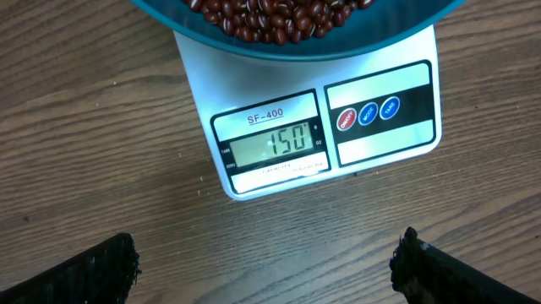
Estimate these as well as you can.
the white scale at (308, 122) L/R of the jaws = right
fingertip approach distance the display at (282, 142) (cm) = 9.4
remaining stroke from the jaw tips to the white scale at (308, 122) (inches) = 3.8
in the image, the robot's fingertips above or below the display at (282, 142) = below
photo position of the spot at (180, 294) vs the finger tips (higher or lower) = lower
